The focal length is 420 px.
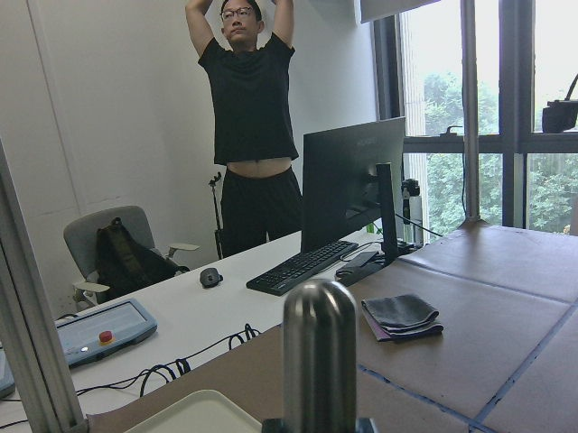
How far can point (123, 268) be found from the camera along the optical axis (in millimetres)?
2000

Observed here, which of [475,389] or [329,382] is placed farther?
[475,389]

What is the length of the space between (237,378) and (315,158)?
0.569 meters

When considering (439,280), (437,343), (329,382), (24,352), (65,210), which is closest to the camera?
(329,382)

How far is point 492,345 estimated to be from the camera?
689 mm

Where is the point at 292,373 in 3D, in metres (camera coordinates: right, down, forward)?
(0.001, 0.041, 0.112)

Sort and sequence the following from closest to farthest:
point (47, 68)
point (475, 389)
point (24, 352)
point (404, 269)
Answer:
point (24, 352) → point (475, 389) → point (404, 269) → point (47, 68)

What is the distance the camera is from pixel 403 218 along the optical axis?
1.283 metres

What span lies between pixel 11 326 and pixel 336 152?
81.1cm

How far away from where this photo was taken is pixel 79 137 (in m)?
2.311

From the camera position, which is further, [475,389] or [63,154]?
[63,154]

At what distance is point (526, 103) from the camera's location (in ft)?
7.586

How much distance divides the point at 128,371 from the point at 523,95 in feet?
7.809

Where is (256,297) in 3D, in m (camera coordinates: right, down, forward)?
(-0.096, 0.226, 1.210)

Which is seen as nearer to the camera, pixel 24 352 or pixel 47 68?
pixel 24 352

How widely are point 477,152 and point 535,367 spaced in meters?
0.753

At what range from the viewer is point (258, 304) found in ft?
3.812

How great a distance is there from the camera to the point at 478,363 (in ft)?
2.131

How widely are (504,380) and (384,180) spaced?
688mm

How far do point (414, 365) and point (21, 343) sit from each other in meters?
0.557

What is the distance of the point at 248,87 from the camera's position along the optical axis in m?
1.815

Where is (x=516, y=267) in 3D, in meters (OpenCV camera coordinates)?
(0.523, 0.112, 0.969)

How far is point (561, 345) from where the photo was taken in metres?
0.665
